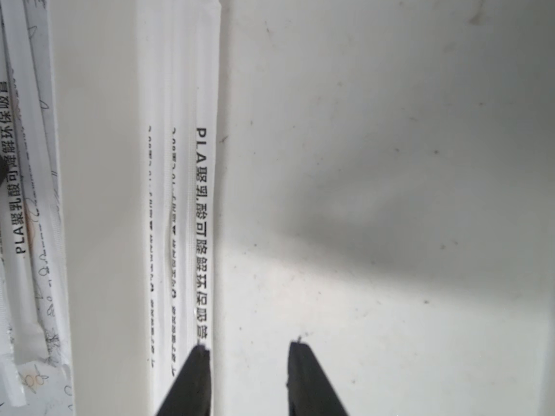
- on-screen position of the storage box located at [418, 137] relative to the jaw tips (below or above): above
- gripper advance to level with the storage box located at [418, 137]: 0.050 metres
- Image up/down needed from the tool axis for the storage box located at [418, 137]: up
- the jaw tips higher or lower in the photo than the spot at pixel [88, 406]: higher
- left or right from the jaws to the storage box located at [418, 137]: right
